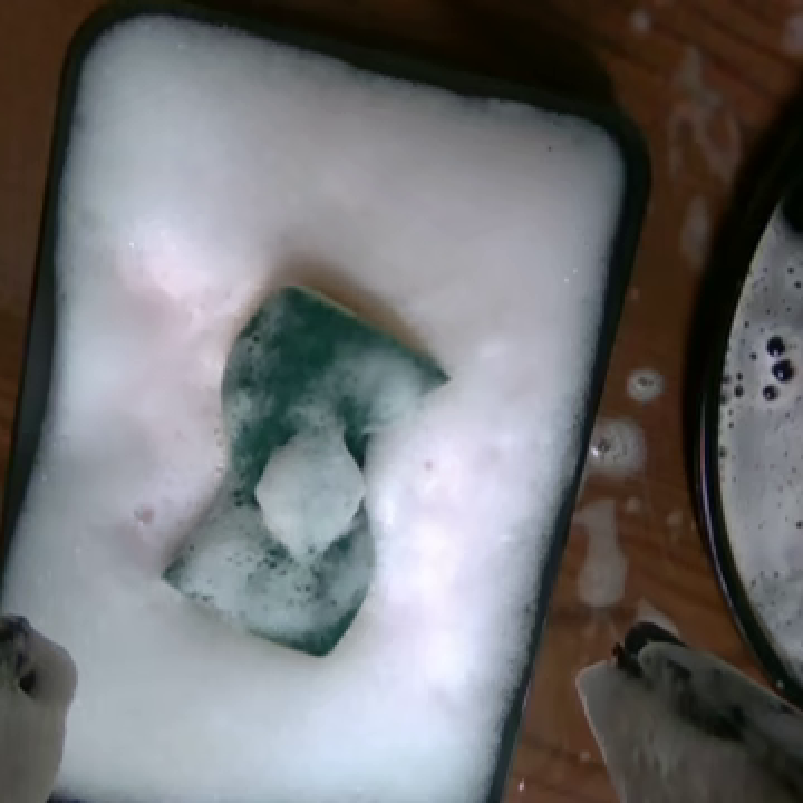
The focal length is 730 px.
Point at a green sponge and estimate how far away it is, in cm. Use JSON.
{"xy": [304, 467], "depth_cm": 24.8}
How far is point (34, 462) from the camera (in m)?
0.241
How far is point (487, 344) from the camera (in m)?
0.243
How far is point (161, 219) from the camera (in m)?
0.230
